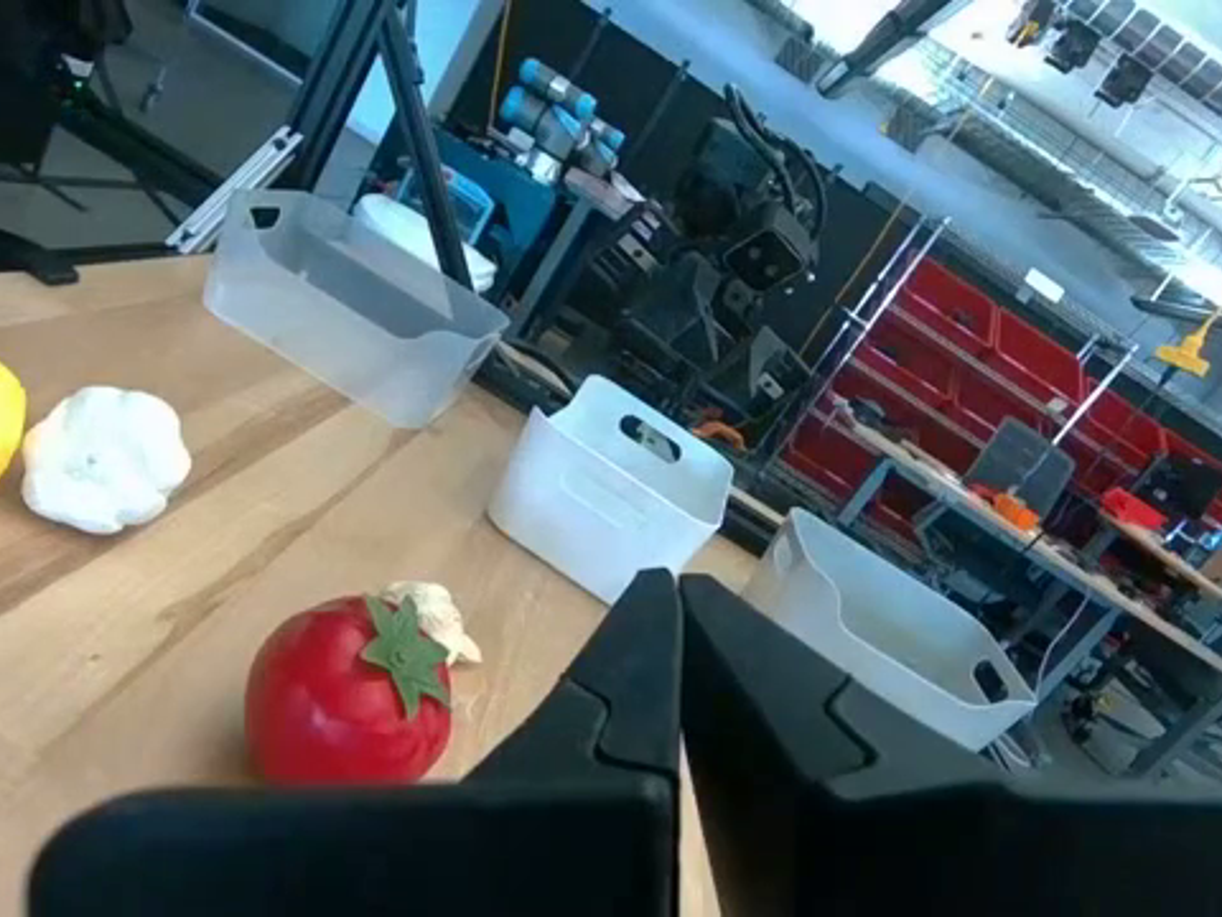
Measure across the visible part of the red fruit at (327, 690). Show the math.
True size ≈ 6.4 cm
Edges: (248, 690), (449, 690)
Apparent size = 449 − 248 = 201 px
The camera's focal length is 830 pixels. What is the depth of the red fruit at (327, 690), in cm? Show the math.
Distance from the camera = focal length × true size ÷ apparent size = 830 × 6.4 ÷ 201 = 26.4 cm
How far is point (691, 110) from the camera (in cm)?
461.5
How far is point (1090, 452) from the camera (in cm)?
386.1
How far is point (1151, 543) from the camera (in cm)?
357.8
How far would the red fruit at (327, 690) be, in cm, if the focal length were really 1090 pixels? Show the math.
Distance from the camera = focal length × true size ÷ apparent size = 1090 × 6.4 ÷ 201 = 34.7 cm
